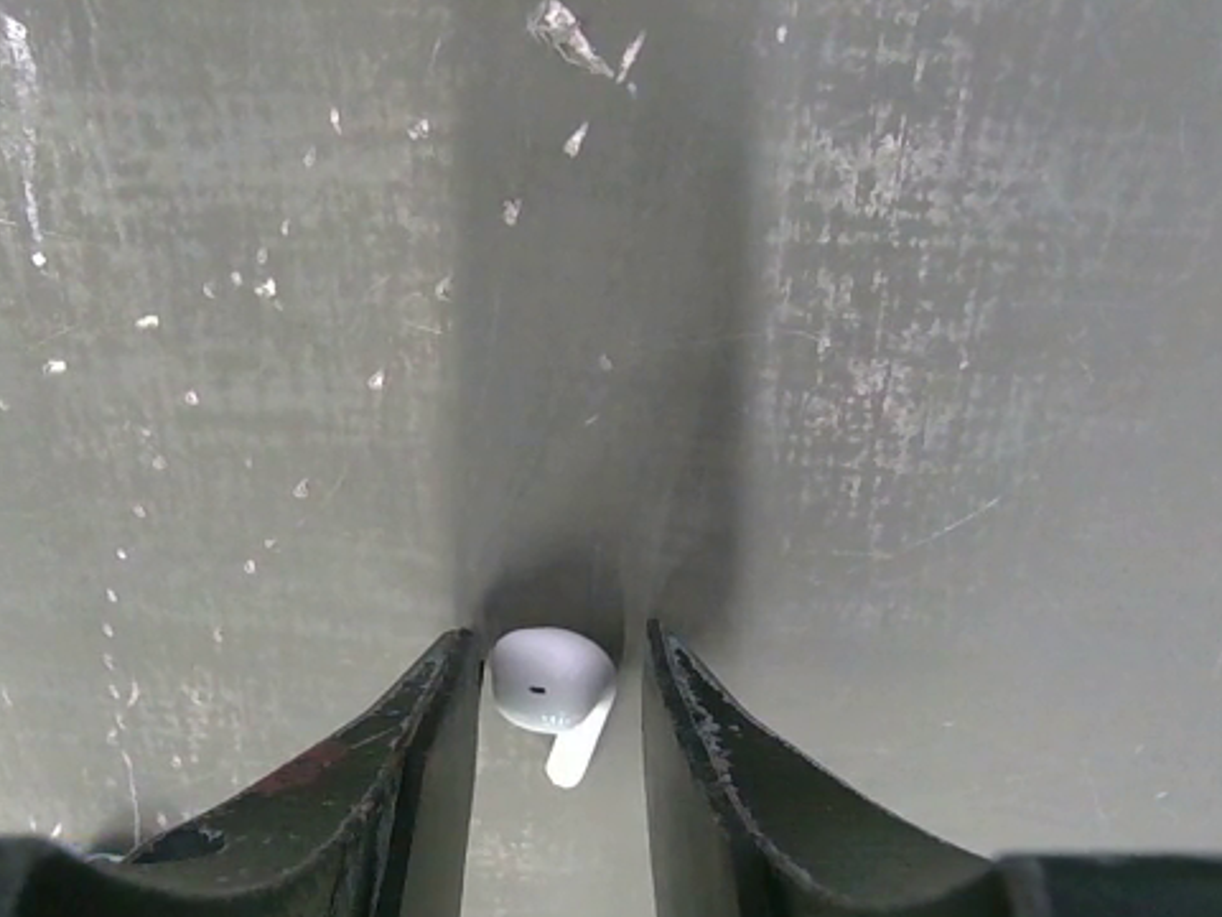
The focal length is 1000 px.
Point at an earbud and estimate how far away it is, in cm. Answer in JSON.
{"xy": [553, 678], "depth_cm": 14.7}
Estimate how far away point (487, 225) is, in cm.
12.1
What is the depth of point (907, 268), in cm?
12.1
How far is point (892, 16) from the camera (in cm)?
10.7
